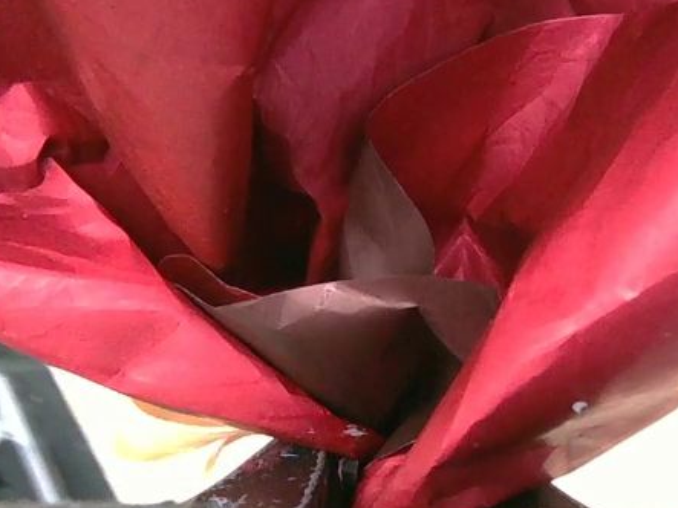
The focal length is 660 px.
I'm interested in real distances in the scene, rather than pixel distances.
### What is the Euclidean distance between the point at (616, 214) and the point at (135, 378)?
6.3 centimetres

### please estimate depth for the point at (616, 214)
6.0 centimetres

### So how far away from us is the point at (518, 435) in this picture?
6.6 centimetres

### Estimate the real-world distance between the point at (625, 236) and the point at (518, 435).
2.3 centimetres

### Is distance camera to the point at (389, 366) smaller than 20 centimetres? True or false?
True

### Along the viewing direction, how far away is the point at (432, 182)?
11.0 centimetres

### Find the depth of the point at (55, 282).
8.6 centimetres

